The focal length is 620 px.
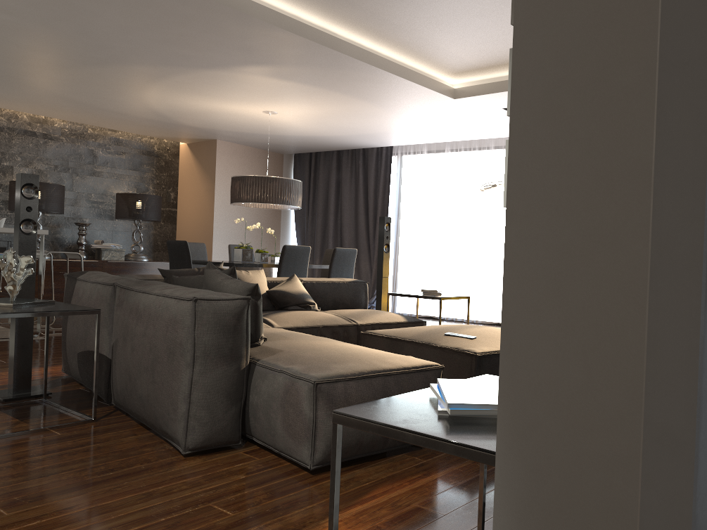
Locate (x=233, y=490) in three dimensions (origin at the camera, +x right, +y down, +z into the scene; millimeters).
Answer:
(-437, 828, 2335)

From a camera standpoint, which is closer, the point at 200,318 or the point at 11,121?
the point at 200,318

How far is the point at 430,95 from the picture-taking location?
6078mm

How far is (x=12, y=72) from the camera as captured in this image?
6321 millimetres

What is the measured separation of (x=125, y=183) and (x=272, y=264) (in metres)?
3.77

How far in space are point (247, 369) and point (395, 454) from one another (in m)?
0.76

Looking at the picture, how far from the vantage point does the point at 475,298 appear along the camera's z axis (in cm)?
862

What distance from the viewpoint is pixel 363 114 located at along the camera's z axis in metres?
7.07

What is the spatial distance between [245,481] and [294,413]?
310mm

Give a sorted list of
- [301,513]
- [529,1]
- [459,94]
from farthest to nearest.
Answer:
1. [459,94]
2. [301,513]
3. [529,1]

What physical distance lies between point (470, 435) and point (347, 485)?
141 cm

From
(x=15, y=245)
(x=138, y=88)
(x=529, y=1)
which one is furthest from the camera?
(x=138, y=88)

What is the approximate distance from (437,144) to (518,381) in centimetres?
855

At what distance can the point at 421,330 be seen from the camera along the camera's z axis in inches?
156

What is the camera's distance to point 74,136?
8.84 meters

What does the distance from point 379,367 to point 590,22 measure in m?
2.17

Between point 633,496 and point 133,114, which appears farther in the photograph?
point 133,114

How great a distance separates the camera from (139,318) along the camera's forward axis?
3.12m

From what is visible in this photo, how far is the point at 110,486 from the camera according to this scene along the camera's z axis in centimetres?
238

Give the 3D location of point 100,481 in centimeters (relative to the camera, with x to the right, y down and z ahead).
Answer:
(-94, 81, 243)

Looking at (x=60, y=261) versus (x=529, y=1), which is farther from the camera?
(x=60, y=261)

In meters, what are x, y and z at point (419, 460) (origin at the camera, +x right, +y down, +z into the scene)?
(0.29, 0.85, 2.69)

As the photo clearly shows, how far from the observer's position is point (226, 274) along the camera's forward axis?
3420 millimetres
